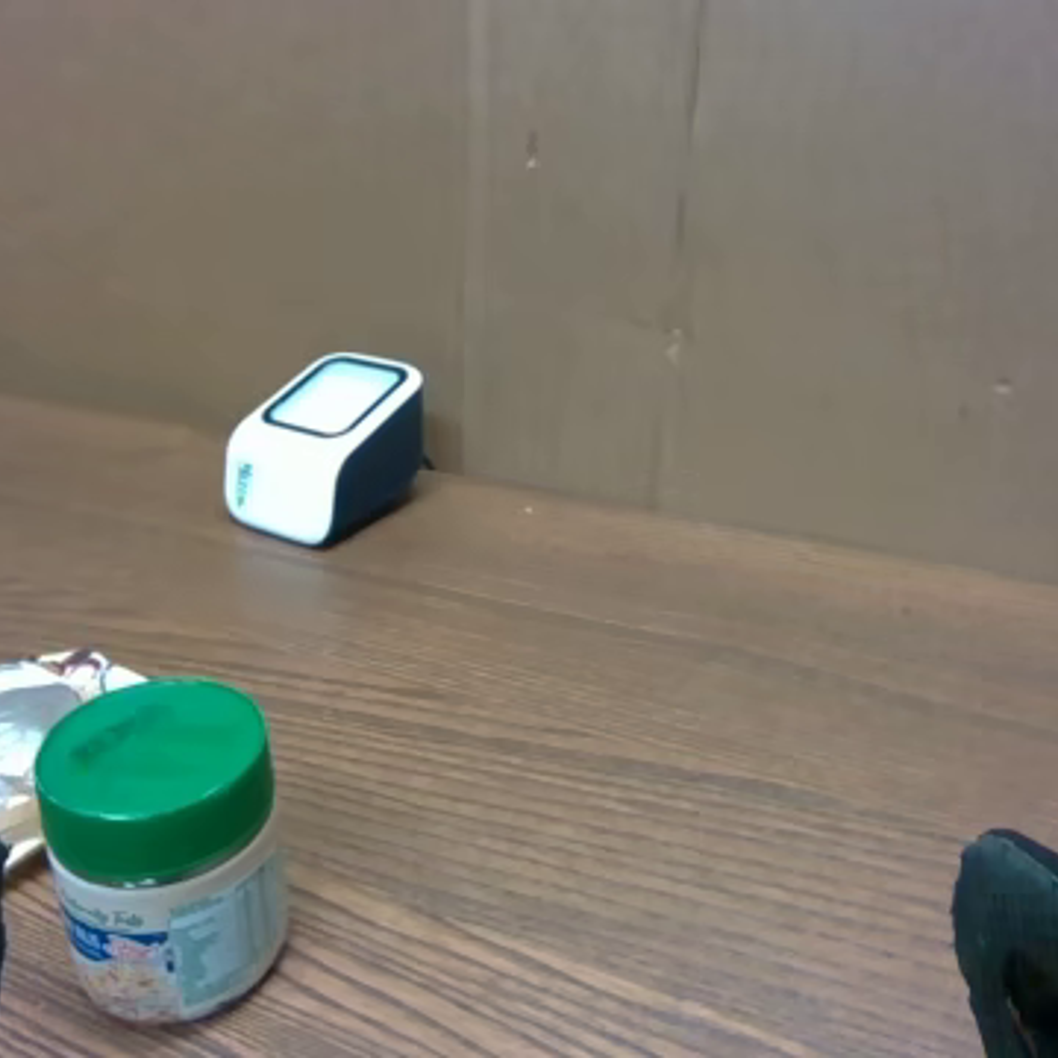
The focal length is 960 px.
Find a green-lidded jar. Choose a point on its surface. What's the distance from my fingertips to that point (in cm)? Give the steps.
Where the fingertips would meet: at (500, 874), depth ≈ 9.5 cm
Green-lidded jar: at (154, 777), depth ≈ 26.5 cm
Ahead = object depth − fingertip depth = 26.5 − 9.5 = 17.0 cm
Right of the fingertips ≈ -9.7 cm
Down from the fingertips ≈ 3.6 cm
Distance = √(ahead² + right² + down²) = √(17.0² + (-9.7)² + 3.6²) = 19.9 cm
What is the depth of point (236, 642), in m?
0.486
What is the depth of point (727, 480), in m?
0.626
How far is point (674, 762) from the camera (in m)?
0.407
